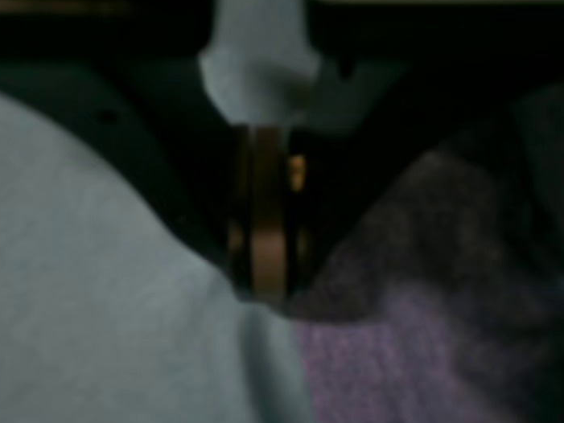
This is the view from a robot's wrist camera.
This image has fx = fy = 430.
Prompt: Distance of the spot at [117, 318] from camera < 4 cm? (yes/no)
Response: No

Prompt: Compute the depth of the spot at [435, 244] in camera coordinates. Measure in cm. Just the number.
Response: 13

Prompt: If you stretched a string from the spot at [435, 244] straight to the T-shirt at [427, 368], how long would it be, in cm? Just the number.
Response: 4

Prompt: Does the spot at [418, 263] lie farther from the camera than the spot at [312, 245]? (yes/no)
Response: Yes

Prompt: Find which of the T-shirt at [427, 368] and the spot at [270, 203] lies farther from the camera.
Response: T-shirt at [427, 368]

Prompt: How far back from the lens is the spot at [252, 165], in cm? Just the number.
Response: 10

